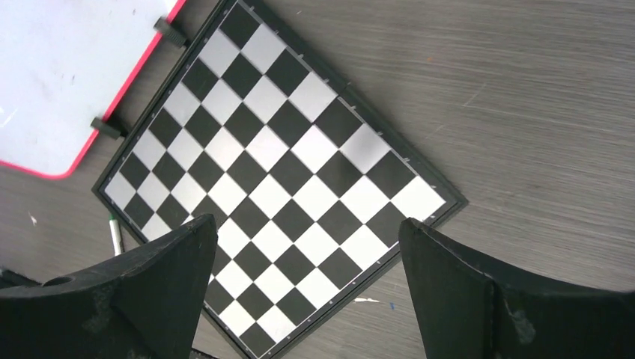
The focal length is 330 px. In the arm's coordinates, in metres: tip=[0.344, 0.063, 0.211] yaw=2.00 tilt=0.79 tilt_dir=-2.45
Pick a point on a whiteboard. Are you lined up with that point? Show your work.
Whiteboard: pixel (76, 43)
Where the gripper would land if lowered straight down: (355, 181)
Gap right in the image ≈ -0.276 m
Gap up in the image ≈ 0.140 m
Image right, in the arm's axes = (cos(yaw), sin(yaw)) = (cos(2.00), sin(2.00)) = (-0.416, 0.909)
Image up, in the arm's axes = (-sin(yaw), cos(yaw)) = (-0.909, -0.416)
Move = gap right × image right + gap up × image up = -0.276 × (-0.416, 0.909) + 0.140 × (-0.909, -0.416) = (-0.012, -0.309) m
Goal = tip + move = (0.344, 0.063) + (-0.012, -0.309) = (0.332, -0.246) m
Distance to move = √((-0.012)² + (-0.309)²) = 0.309 m
Lined up (within 0.02 m)? 0.309 ≥ 0.02, so no
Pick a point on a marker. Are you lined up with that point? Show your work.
Marker: pixel (115, 233)
Where the gripper would land if lowered straight down: (355, 181)
Gap right in the image ≈ -0.323 m
Gap up in the image ≈ -0.082 m
Image right, in the arm's axes = (cos(yaw), sin(yaw)) = (cos(2.00), sin(2.00)) = (-0.416, 0.909)
Image up, in the arm's axes = (-sin(yaw), cos(yaw)) = (-0.909, -0.416)
Move = gap right × image right + gap up × image up = -0.323 × (-0.416, 0.909) + (-0.082) × (-0.909, -0.416) = (0.209, -0.259) m
Goal = tip + move = (0.344, 0.063) + (0.209, -0.259) = (0.553, -0.196) m
Distance to move = √(0.209² + (-0.259)²) = 0.333 m
Lined up (within 0.02 m)? 0.333 ≥ 0.02, so no
